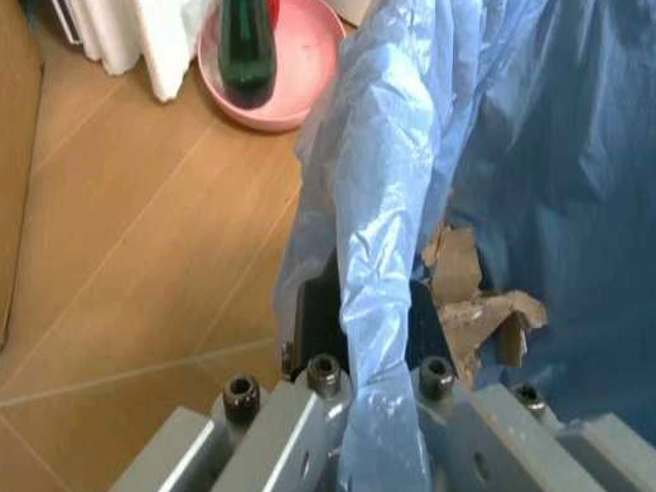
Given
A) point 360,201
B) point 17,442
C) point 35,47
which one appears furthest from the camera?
point 35,47

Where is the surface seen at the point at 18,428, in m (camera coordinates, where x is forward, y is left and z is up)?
(0.409, 0.319, -0.141)

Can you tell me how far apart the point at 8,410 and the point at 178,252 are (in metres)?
0.212

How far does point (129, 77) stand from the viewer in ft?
1.957

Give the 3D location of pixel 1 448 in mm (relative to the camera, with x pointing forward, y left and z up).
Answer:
(401, 330, -153)

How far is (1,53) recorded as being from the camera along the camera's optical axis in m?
0.480

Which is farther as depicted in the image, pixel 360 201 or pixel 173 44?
pixel 173 44

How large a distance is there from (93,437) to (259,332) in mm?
187

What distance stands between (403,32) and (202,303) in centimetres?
40.0

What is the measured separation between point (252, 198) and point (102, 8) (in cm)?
26.3

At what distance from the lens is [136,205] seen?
0.520m

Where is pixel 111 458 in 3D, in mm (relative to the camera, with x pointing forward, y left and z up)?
(406, 220, -162)

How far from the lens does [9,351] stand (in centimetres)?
43.7

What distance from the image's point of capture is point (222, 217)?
1.716 ft

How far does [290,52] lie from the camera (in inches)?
24.89

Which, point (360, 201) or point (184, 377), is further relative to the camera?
point (184, 377)

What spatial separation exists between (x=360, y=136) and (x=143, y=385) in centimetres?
40.7

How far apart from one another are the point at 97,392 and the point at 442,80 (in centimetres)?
43.5

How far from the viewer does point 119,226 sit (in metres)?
0.506

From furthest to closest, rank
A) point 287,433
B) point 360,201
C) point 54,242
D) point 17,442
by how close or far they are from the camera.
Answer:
point 54,242 > point 17,442 > point 360,201 > point 287,433

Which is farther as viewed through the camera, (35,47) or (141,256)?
(35,47)

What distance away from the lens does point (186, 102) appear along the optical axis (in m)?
0.588

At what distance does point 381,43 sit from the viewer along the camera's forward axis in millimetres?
126
